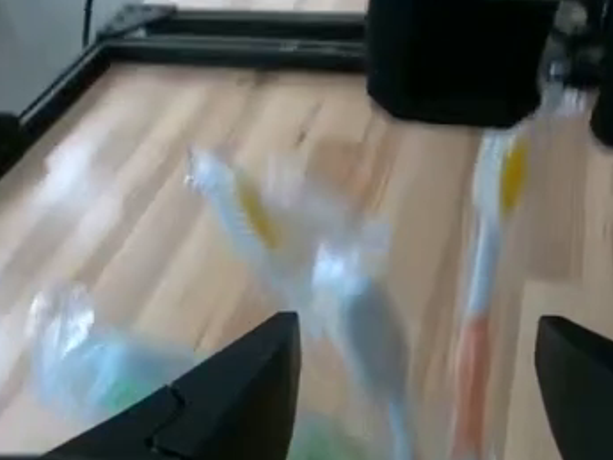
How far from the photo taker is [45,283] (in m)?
0.402

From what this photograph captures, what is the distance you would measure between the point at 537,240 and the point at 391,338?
11.5 centimetres

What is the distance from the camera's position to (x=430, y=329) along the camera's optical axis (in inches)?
12.54

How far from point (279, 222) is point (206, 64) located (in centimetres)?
22.9

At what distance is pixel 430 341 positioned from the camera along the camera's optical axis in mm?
313

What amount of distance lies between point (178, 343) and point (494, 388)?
0.182m

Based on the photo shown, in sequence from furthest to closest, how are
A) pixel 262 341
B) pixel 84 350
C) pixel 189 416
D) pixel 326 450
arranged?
pixel 84 350 > pixel 326 450 > pixel 262 341 > pixel 189 416

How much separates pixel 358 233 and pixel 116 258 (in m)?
0.165

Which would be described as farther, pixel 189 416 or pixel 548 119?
pixel 548 119

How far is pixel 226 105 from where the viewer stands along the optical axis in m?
0.510

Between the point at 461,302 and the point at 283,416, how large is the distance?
0.829 ft

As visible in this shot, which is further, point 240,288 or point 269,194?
point 269,194

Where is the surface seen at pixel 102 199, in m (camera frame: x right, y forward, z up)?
(-0.152, 0.451, 0.022)

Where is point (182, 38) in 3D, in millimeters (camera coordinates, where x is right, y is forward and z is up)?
(-117, 573, 183)

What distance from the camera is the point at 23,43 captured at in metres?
2.683

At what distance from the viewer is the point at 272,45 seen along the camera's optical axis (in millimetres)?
540

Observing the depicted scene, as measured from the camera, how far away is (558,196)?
37.3cm

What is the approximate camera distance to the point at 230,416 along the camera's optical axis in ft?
0.228

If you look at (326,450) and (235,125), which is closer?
(326,450)

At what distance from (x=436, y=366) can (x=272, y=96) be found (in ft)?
0.968

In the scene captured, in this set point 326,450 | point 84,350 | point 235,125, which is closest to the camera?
point 326,450

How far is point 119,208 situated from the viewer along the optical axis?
441 millimetres

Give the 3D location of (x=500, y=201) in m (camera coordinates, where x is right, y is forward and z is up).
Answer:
(0.131, 0.378, 0.019)
